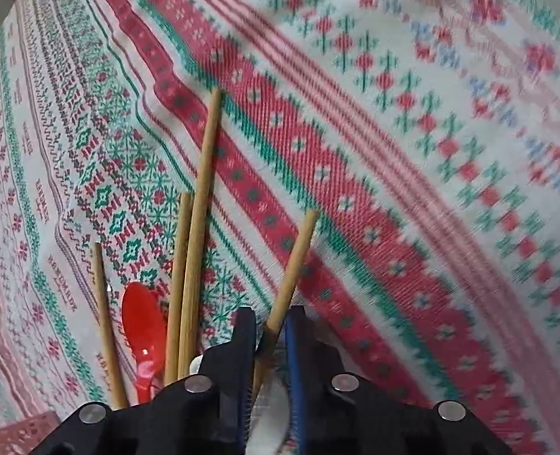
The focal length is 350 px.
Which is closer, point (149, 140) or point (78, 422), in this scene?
point (78, 422)

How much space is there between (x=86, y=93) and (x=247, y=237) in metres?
0.156

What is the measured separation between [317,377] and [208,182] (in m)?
0.093

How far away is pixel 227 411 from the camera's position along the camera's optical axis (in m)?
0.073

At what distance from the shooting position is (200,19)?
0.499 feet

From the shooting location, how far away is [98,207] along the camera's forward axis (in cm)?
17.3

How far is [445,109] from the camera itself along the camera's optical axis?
0.108 m

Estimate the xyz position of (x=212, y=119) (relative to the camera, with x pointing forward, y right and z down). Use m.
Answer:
(0.143, -0.029, -0.047)

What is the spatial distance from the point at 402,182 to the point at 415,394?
0.257 feet

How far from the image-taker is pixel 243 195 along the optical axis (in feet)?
0.456

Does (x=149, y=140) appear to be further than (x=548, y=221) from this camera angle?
Yes

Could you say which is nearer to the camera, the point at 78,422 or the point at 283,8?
the point at 78,422

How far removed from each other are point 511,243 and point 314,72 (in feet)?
0.321

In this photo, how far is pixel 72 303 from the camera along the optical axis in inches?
7.28

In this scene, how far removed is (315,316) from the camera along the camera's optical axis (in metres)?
0.127

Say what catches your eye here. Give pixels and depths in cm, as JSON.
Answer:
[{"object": "red spoon", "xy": [142, 328], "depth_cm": 15.3}, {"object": "chopstick", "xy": [290, 265], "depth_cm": 12.6}, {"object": "striped tablecloth", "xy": [382, 88], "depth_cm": 11.7}]

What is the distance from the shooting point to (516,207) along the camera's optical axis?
9.9 centimetres

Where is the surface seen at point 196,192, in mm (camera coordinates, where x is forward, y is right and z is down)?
(144, -36, -15)
